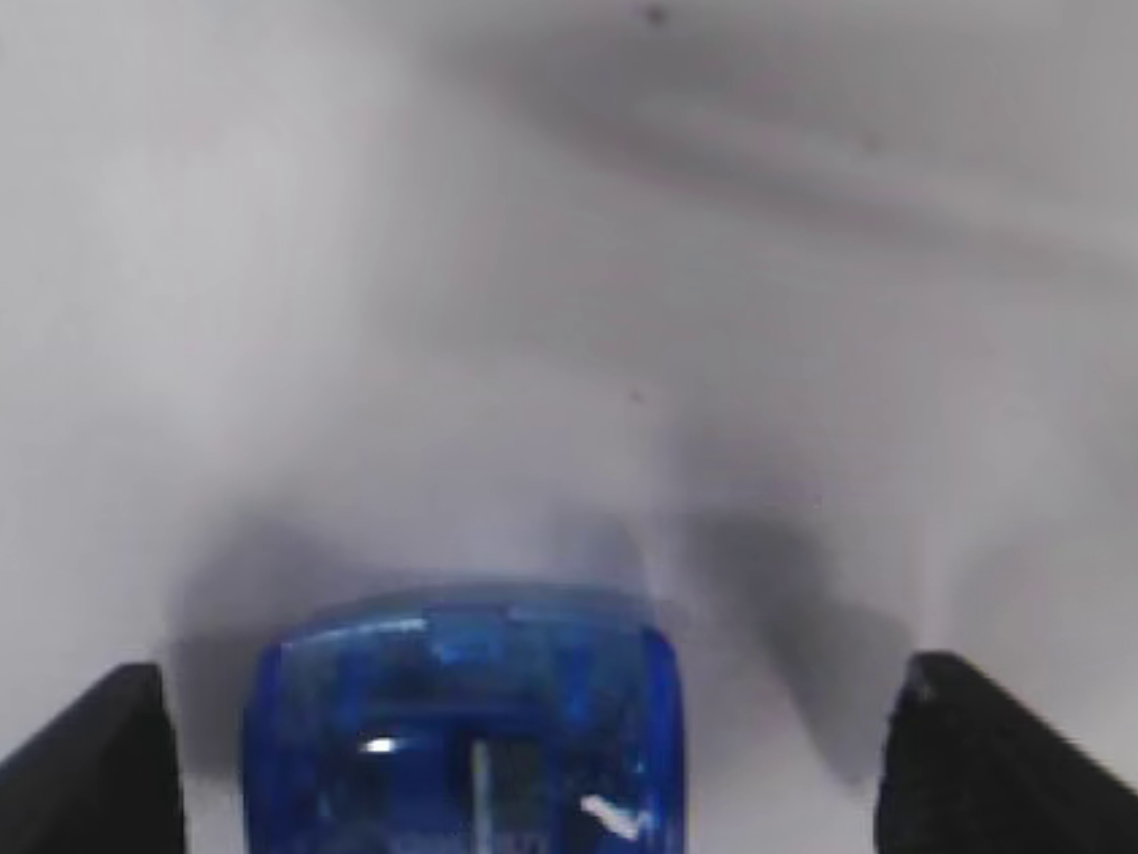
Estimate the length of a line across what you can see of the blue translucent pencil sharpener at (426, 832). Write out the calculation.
Real size ≈ 3.5 cm
Edges: (250, 832), (682, 832)
Apparent size = 682 - 250 = 432 px
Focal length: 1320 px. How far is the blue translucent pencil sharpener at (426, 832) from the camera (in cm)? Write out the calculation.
Distance from the camera = focal length × real size / apparent size = 1320 × 3.5 / 432 = 10.7 cm
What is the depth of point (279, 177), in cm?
10.6
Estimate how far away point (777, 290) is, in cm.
11.0
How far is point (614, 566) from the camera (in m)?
0.12
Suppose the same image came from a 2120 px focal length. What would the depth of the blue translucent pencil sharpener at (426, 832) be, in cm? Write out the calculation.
Distance from the camera = focal length × real size / apparent size = 2120 × 3.5 / 432 = 17.2 cm
